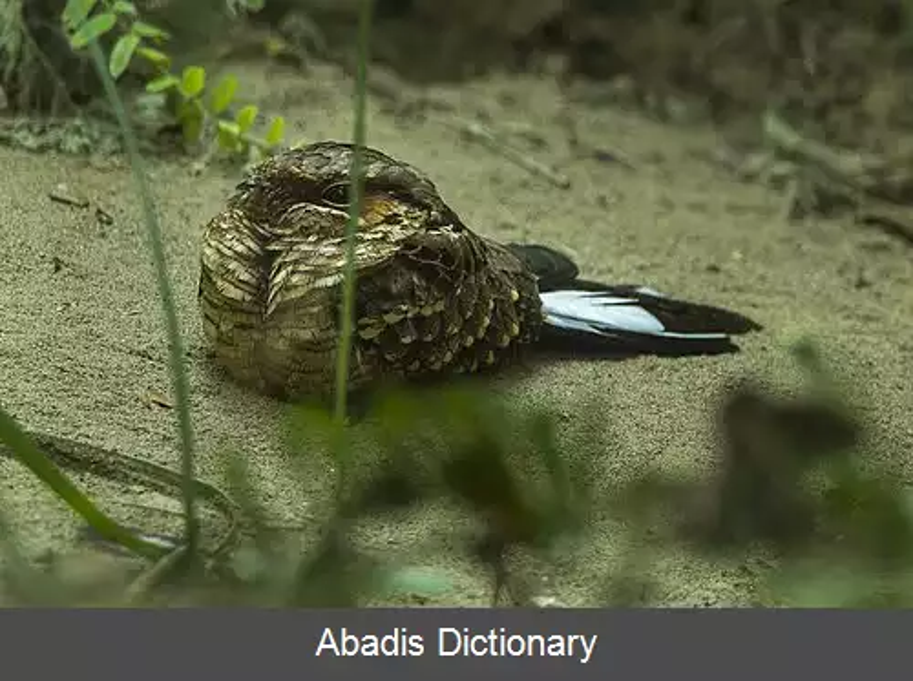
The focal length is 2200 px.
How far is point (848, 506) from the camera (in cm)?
51.7
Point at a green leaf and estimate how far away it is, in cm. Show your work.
Location: (415, 581)
Edges: (380, 579), (451, 585)
Apparent span = sqrt((451 - 380)^2 + (585 - 579)^2) = 71 px
Physical span ≈ 1.9 cm
Distance from the camera = focal length * physical span / apparent span = 2200 * 1.9 / 71 = 58.9 cm
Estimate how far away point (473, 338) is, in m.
0.80
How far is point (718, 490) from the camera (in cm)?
51.2
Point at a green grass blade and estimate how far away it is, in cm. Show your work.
Location: (167, 305)
Edges: (94, 42), (196, 554)
Apparent span = sqrt((196 - 94)^2 + (554 - 42)^2) = 522 px
Physical span ≈ 16.0 cm
Distance from the camera = focal length * physical span / apparent span = 2200 * 16.0 / 522 = 67.4 cm
